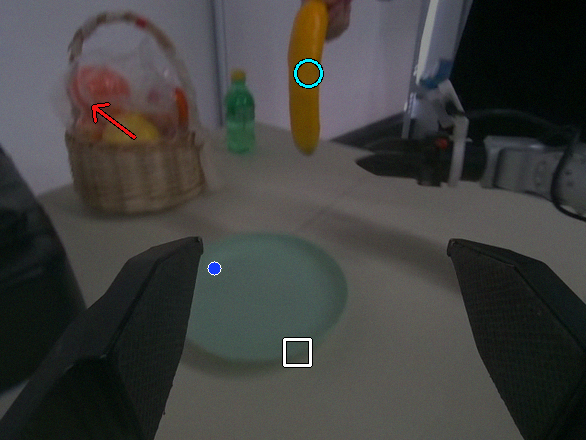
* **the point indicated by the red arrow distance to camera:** 46.0 centimetres.
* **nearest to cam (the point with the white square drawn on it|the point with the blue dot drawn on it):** The point with the white square drawn on it.
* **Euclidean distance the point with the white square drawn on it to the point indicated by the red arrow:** 39.4 centimetres.
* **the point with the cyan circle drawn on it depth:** 36.5 centimetres.
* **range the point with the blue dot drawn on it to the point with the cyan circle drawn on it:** 23.8 centimetres.
